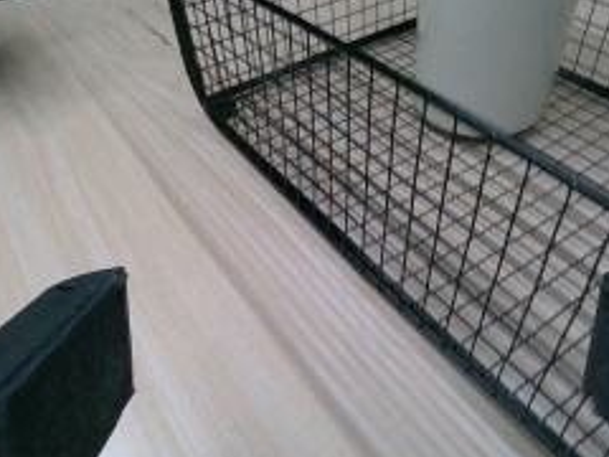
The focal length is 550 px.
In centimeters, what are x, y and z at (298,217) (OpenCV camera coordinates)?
(-0.3, -0.6, 28.7)

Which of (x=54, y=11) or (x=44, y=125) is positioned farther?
(x=54, y=11)

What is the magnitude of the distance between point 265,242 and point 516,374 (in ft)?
0.426

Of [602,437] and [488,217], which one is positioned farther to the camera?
[488,217]

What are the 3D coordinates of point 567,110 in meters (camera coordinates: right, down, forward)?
(0.159, -0.071, 0.336)

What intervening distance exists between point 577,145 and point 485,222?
8.5cm

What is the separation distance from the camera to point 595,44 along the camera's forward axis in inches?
15.24

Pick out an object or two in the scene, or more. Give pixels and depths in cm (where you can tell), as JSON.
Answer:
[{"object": "basket wall", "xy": [427, 204]}, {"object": "tumbler", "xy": [496, 26], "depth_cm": 26.6}]

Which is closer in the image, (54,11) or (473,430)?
(473,430)

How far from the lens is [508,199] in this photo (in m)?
0.282

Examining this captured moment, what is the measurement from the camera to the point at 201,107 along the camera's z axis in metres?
0.350

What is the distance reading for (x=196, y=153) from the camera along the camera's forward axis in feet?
1.093

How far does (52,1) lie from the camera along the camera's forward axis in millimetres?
525

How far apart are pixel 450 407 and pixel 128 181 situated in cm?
21.5

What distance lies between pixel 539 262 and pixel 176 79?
0.276 metres

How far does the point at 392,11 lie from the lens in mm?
456

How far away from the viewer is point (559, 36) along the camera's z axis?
0.920 ft

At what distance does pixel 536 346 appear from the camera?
221 mm
